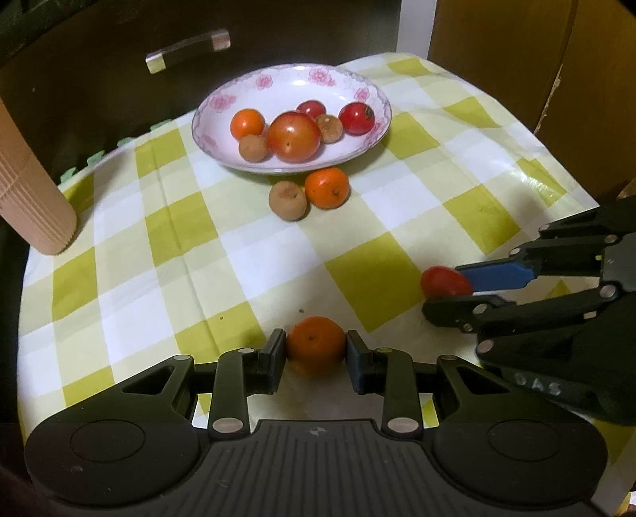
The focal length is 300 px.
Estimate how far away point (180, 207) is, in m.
0.232
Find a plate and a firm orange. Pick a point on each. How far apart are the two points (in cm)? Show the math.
Plate: pixel (374, 135), depth ≈ 23.1 cm
Firm orange: pixel (316, 344), depth ≈ 14.1 cm
Difference across the image ≈ 15.7 cm
Depth difference = 23.1 - 14.1 = 9.0 cm
Distance = sqrt(difference across the image^2 + depth difference^2) = sqrt(15.7^2 + 9.0^2) = 18.1 cm
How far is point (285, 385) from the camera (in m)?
0.167
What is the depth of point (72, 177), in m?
0.257
